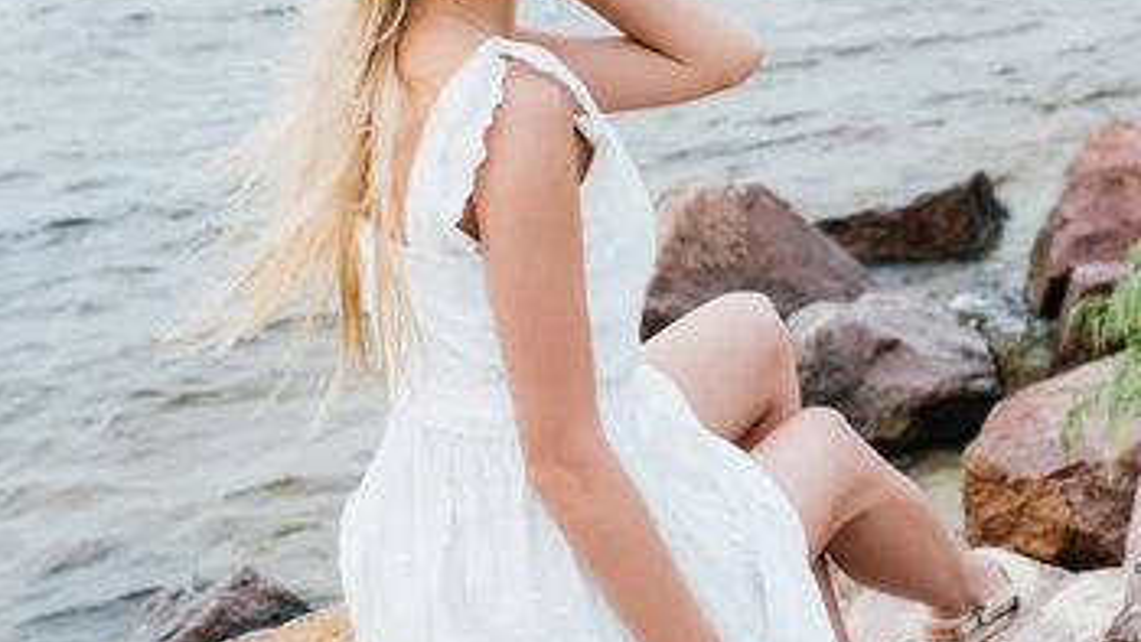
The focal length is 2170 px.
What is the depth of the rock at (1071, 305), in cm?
680.5
